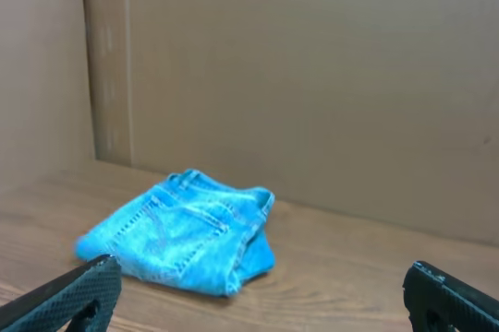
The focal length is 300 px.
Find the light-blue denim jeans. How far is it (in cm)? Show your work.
Location: (183, 236)
Endpoints: (114, 212), (270, 248)
Span in pixels = sqrt((270 - 114)**2 + (248 - 212)**2) = 160 px
Actual span ~ 23.7 cm
Depth = focal length * actual span / span in pixels = 300 * 23.7 / 160 = 44.4 cm
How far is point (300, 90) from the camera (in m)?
0.564
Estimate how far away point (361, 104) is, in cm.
54.9
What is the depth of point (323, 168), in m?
0.616
